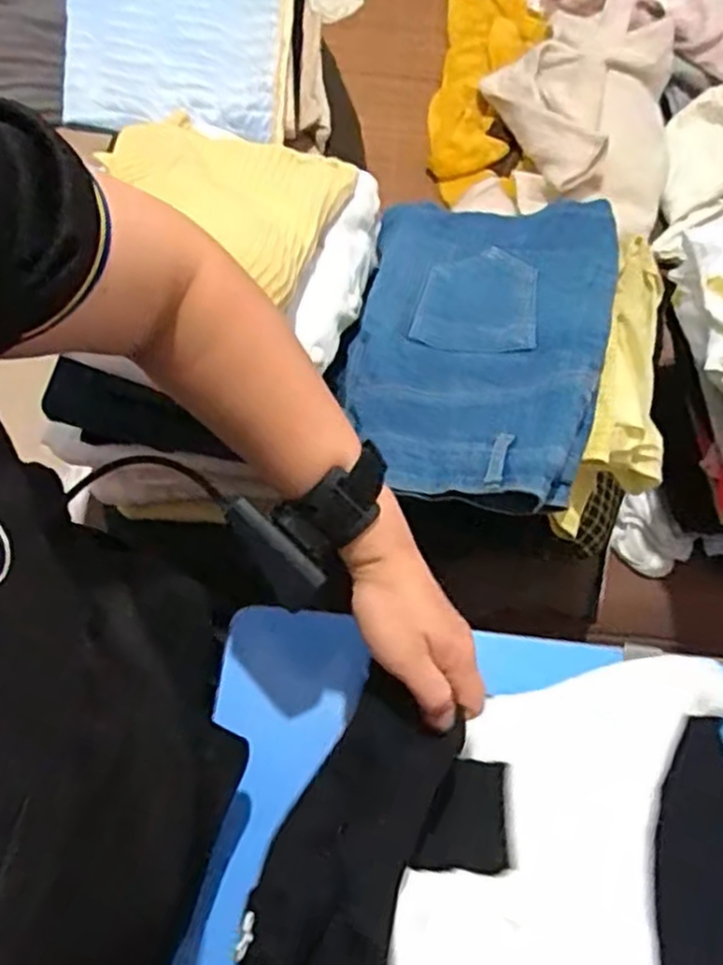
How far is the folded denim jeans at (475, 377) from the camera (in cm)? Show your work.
Edges: (475, 213), (475, 506)
Physical size ≈ 23.5 cm
Apparent size = 506 - 213 = 293 px
Focal length ≈ 750 px
Distance = focal length * physical size / apparent size = 750 * 23.5 / 293 = 60.2 cm
